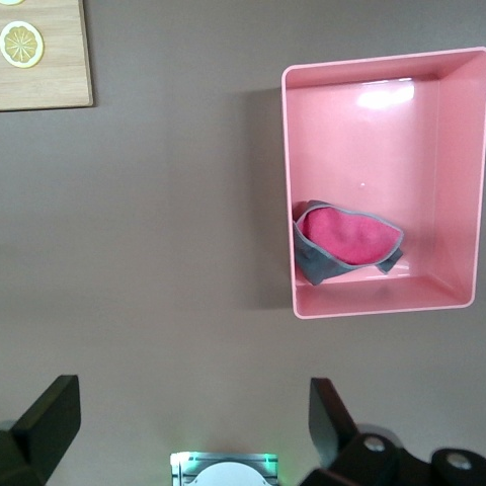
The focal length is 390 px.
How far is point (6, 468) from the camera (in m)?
0.090
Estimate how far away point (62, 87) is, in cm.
55.1
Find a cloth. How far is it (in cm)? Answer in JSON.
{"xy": [348, 241], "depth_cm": 58.2}
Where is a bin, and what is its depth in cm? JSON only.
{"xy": [385, 62], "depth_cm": 46.5}
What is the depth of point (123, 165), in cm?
58.7
